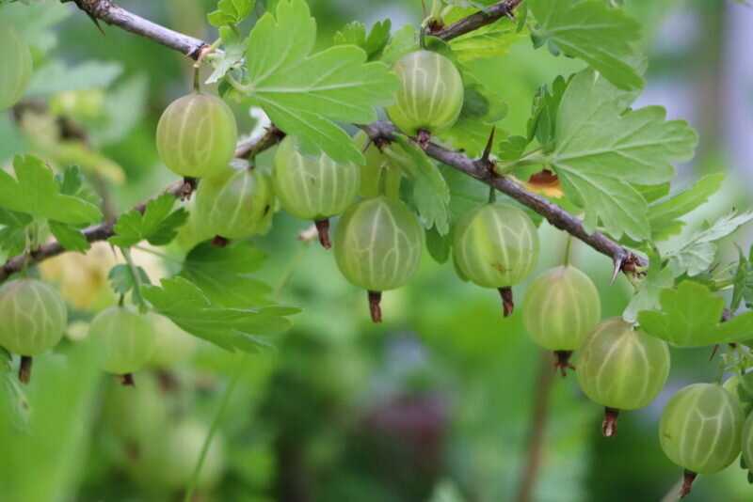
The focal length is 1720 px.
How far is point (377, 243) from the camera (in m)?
0.302
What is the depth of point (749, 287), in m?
0.295
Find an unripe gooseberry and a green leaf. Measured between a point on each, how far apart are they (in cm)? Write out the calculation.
Unripe gooseberry: at (378, 246), depth ≈ 30.2 cm
Green leaf: at (614, 153), depth ≈ 30.2 cm
Gap across the image ≈ 4.5 cm
Depth gap = 30.2 - 30.2 = 0.0 cm
Straight-line distance = √(gap across the image² + depth gap²) = √(4.5² + 0.0²) = 4.5 cm
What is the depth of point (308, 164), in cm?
30.1
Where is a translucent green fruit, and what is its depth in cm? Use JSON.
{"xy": [621, 368], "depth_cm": 29.6}
